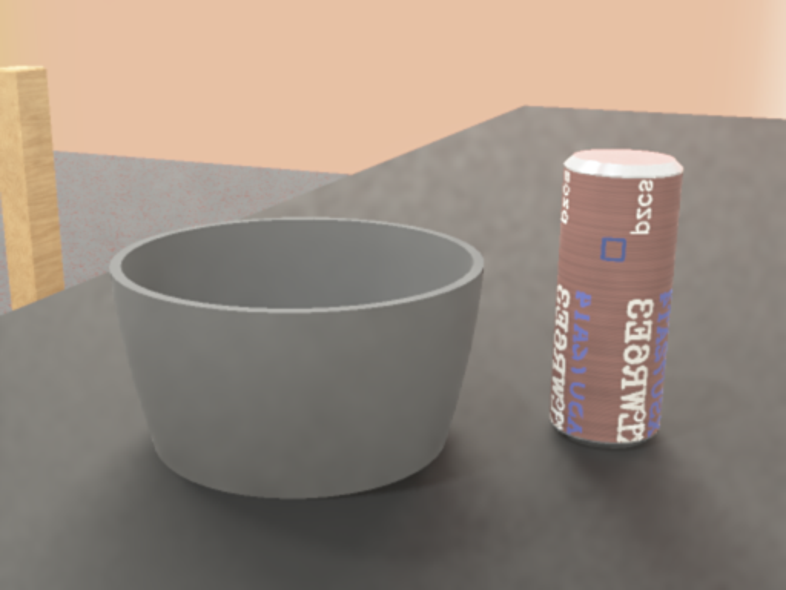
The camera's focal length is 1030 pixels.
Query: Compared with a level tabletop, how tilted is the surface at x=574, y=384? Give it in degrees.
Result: 90°
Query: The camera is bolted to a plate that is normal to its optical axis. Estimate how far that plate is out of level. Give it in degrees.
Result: 73°
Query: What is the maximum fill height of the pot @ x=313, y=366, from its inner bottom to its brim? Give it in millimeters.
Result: 84 mm
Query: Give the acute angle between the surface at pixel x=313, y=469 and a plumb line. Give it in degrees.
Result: 13°
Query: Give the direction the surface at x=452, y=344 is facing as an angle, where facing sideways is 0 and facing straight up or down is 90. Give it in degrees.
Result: 8°
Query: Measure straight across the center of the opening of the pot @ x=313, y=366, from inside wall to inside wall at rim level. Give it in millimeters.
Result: 161 mm
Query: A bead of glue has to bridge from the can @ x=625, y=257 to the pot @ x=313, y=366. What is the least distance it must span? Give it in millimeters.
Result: 36 mm
